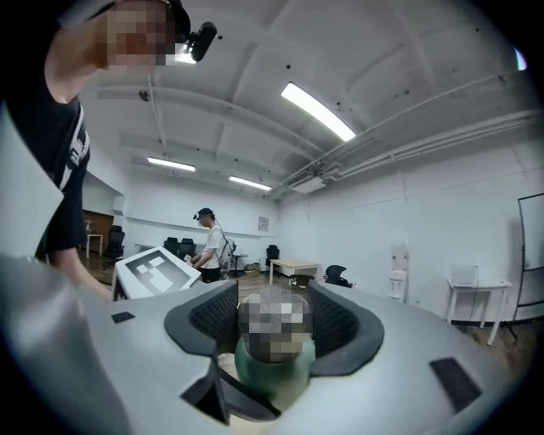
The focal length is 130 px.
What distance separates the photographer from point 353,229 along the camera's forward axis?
2520mm

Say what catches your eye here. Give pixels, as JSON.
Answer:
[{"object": "green shoulder", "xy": [273, 374]}, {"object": "lid", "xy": [274, 319]}]

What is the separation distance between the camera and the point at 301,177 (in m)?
3.18

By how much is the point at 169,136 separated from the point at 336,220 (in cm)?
457.6

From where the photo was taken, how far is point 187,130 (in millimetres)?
2216

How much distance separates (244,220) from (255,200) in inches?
34.58

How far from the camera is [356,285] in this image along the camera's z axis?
220.1 cm

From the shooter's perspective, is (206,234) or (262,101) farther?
(206,234)

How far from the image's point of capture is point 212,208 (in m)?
4.16

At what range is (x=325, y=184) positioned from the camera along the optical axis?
3117 millimetres

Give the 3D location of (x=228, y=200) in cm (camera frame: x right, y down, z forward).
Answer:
(-162.9, -66.2, 443.9)

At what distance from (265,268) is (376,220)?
13.435 feet

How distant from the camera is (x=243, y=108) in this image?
5.764ft

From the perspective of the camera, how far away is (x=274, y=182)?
3.96 meters

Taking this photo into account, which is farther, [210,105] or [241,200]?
[241,200]

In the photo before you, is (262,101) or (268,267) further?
(268,267)

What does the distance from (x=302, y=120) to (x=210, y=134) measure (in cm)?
199.8

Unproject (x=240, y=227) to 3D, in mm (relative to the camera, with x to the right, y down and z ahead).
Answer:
(-1224, 289, 4597)
